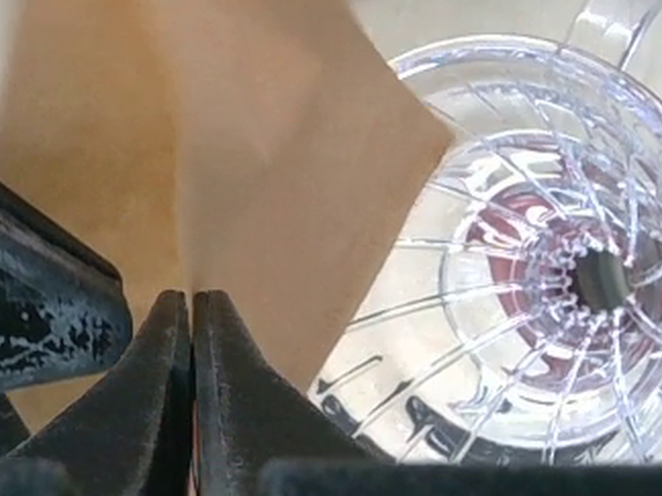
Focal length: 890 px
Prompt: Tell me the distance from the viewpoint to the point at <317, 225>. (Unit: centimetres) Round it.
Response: 16 cm

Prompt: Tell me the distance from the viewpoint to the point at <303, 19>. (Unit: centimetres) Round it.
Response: 15 cm

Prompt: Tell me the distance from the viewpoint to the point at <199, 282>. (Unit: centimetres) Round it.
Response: 14 cm

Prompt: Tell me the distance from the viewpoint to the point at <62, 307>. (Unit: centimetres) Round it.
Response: 12 cm

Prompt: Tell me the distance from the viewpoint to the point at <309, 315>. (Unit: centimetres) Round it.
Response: 16 cm

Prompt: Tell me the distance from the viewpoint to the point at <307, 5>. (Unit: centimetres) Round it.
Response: 15 cm

